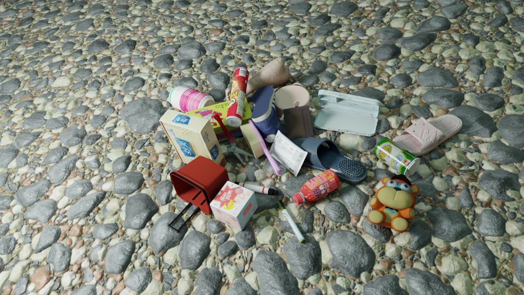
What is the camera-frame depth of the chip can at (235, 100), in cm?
125.7
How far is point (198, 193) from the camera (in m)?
1.029
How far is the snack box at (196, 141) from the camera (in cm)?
116.1
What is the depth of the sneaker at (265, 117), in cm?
127.3
